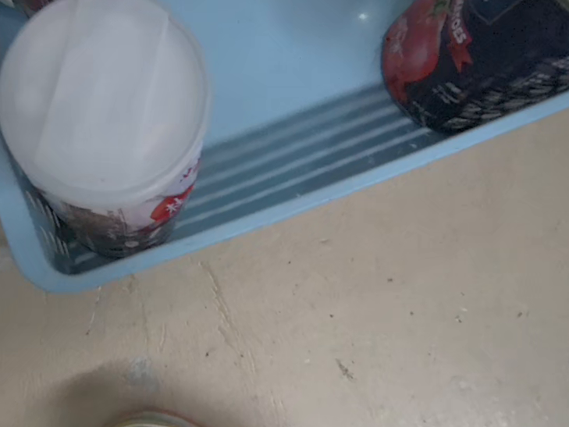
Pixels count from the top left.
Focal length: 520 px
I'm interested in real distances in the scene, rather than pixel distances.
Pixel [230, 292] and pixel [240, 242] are 2.5 cm apart.
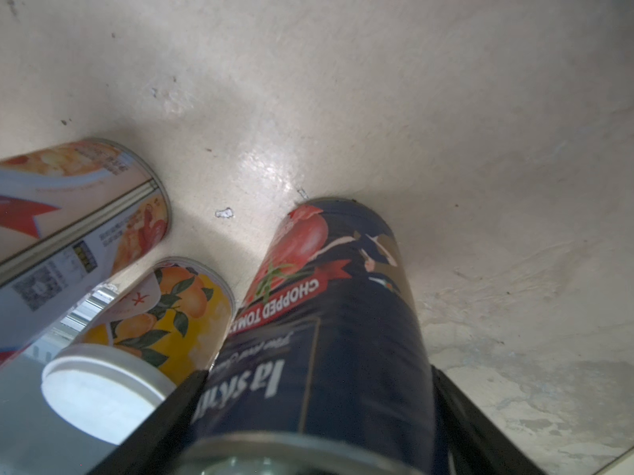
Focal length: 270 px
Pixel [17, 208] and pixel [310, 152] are 11.3 cm apart.
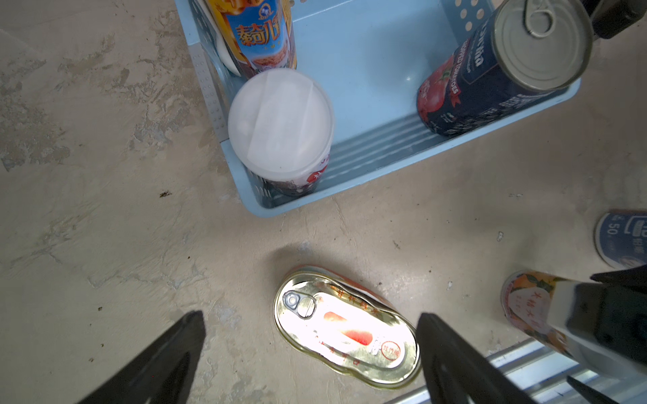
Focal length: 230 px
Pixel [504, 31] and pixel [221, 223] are 28.5 cm apart.
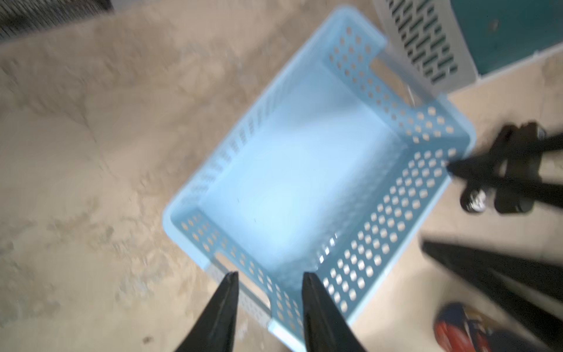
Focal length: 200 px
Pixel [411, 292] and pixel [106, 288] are 41.9 cm apart.
